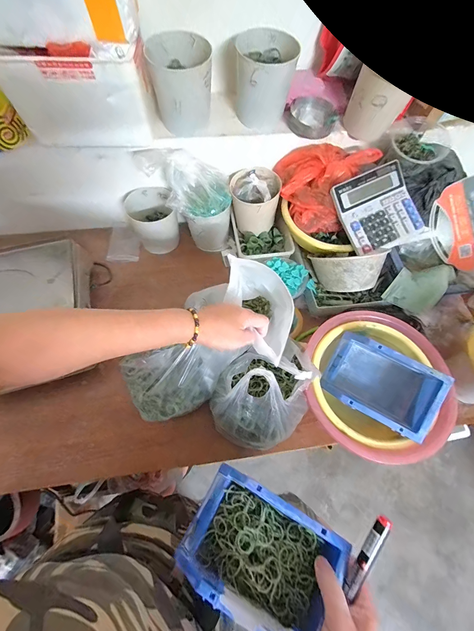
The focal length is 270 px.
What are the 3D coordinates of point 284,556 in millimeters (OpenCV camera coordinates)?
(57, 290, 321)

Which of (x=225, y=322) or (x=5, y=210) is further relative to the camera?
(x=5, y=210)

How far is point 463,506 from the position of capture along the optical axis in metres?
1.17

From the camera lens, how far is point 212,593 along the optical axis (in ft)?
0.94

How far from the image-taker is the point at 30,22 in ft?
1.28

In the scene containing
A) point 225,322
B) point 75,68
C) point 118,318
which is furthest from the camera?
point 75,68

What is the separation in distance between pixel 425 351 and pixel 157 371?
49.6 cm

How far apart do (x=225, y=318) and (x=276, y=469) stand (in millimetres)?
1064

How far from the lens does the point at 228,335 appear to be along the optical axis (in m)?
0.36

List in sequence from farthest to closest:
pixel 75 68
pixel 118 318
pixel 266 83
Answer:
1. pixel 266 83
2. pixel 75 68
3. pixel 118 318

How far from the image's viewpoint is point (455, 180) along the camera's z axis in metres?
0.59

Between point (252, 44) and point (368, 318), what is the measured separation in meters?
0.57

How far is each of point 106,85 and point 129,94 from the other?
35mm

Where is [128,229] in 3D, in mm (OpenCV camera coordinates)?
(-287, -227, 707)

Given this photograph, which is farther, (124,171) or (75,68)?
(124,171)

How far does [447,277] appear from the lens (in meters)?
0.56

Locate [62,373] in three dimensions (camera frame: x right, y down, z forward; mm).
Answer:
(-173, 58, 265)

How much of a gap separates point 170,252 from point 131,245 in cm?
10.3

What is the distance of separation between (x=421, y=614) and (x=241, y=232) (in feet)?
5.04

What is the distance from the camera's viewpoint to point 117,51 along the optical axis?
1.332ft

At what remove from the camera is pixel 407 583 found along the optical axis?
101.5 cm

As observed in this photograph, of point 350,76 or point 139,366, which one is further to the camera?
point 350,76

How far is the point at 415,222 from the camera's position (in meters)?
0.57
